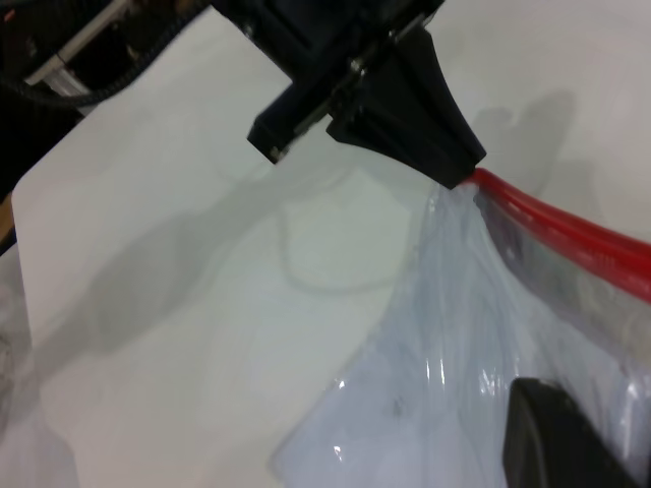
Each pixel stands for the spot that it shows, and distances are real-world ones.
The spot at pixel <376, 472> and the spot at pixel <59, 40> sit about 50.4in from each other.
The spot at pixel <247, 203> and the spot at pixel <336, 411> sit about 8.7in from each other.
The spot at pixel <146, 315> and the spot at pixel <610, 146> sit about 15.0in from each other.
